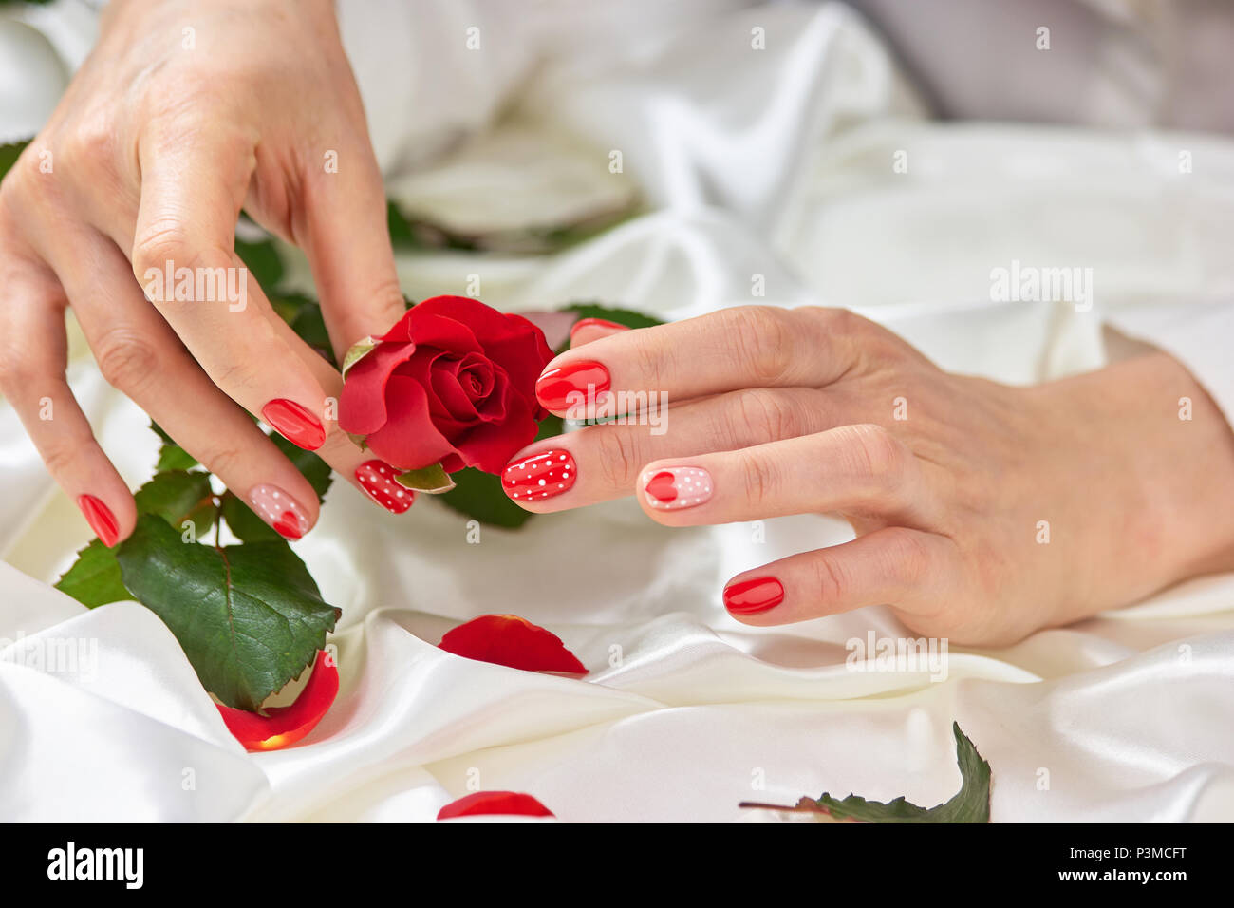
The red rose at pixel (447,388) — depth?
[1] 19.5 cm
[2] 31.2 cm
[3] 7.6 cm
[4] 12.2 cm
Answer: 2
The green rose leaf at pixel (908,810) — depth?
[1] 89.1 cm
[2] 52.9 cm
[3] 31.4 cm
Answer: 3
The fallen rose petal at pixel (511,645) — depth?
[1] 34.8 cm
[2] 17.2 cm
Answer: 1
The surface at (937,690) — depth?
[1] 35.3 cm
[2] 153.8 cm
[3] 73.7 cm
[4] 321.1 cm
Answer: 1
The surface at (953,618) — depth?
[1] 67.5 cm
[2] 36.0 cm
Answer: 2
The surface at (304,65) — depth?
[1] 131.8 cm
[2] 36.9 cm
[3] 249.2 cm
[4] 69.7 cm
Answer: 2
